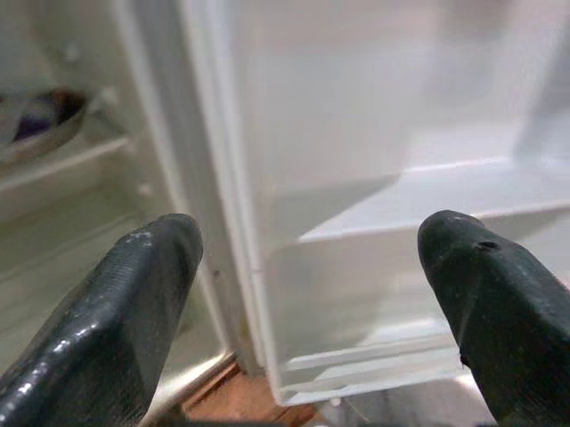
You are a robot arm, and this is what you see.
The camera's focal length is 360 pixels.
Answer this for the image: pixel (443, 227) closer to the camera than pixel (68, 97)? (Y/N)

Y.

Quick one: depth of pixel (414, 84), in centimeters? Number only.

30.9

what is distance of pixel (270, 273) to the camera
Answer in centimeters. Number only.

34.8

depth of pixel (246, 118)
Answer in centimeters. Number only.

26.0

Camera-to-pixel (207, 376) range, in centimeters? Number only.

65.1

